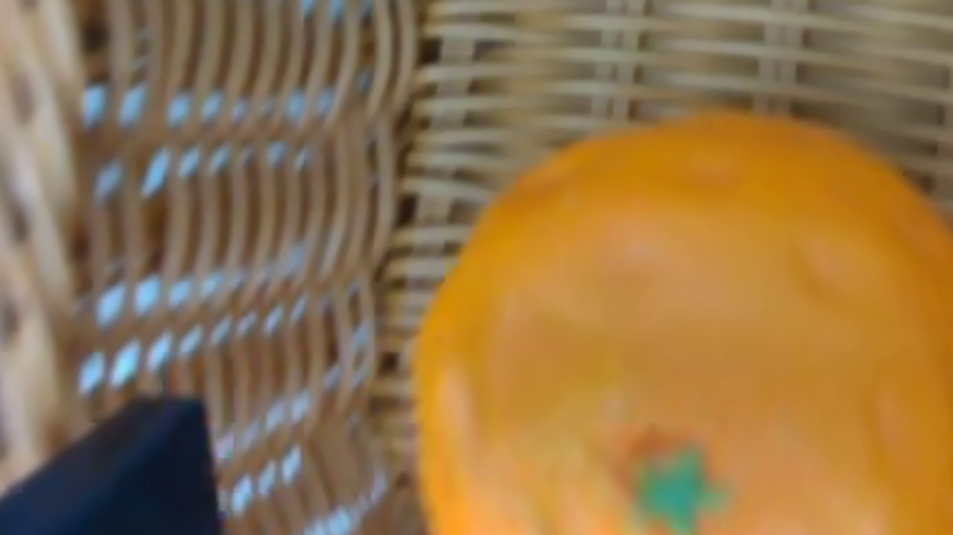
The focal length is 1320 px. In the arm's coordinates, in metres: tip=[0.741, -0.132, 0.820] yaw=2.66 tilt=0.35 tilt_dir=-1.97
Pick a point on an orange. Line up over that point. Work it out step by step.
Orange: pixel (723, 381)
Spot straight below the gripper: (703, 411)
Error right in the picture: about 0.002 m
Error up in the picture: about 0.003 m
Picture right, in the arm's axes = (cos(yaw), sin(yaw)) = (cos(2.66), sin(2.66)) = (-0.886, 0.463)
Picture up, in the arm's axes = (-sin(yaw), cos(yaw)) = (-0.463, -0.886)
Move = error right * picture right + error up * picture up = 0.002 * (-0.886, 0.463) + 0.003 * (-0.463, -0.886) = (-0.003, -0.002) m
Goal = tip + move = (0.741, -0.132) + (-0.003, -0.002) = (0.738, -0.134) m
Length of the move = sqrt((-0.003)^2 + (-0.002)^2) = 0.004 m
Lined up to begin with (within 0.02 m)? 0.004 < 0.02, so yes
